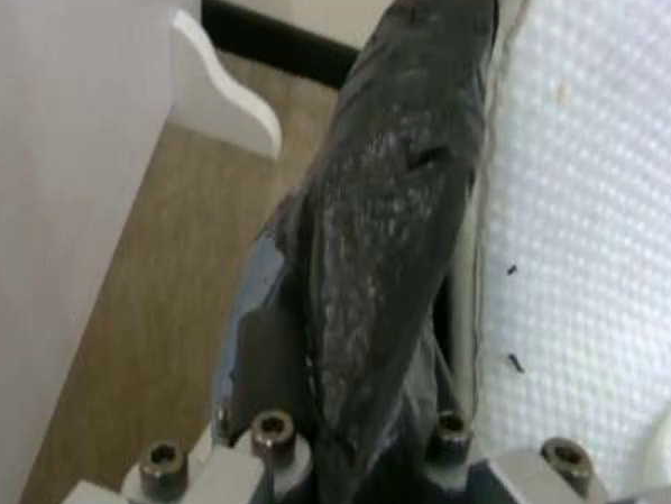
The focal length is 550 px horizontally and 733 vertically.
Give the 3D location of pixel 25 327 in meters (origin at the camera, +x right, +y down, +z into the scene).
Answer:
(-0.210, 0.038, 0.351)

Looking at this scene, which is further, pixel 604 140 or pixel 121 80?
pixel 121 80

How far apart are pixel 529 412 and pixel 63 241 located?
0.352 m

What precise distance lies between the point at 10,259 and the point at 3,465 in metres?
0.122

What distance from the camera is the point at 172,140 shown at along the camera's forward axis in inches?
24.12

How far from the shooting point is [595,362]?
0.151m

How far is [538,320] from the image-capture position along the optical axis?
146 millimetres

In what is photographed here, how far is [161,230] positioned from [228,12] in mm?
239

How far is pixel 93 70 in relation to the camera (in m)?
0.385

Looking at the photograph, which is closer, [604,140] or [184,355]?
[604,140]

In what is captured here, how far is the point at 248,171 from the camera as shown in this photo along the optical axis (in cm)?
62.7

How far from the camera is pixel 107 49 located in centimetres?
40.2

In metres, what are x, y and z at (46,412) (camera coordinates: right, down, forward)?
(-0.234, 0.097, 0.418)

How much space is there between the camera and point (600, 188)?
144 millimetres

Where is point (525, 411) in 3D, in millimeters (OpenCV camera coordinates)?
(48, 31, 145)

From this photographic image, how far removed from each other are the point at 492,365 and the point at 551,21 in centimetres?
6.1

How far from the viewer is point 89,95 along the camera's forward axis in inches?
15.20

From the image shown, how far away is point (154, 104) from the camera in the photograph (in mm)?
549

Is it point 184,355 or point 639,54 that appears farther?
point 184,355

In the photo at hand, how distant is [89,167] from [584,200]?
36.8cm

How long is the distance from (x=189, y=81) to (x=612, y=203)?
1.712 feet
